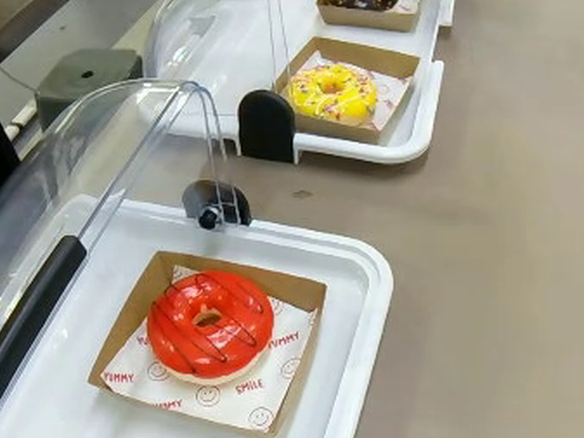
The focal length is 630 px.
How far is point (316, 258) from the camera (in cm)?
50.2
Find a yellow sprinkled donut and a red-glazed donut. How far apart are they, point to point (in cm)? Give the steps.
Yellow sprinkled donut: at (338, 94), depth ≈ 61.2 cm
Red-glazed donut: at (210, 324), depth ≈ 45.5 cm
Difference across the image ≈ 25.6 cm
Depth difference = 61.2 − 45.5 = 15.7 cm
Straight-line distance = √(difference across the image² + depth difference²) = √(25.6² + 15.7²) = 30.0 cm
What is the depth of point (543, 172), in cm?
57.2
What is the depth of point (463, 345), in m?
0.47
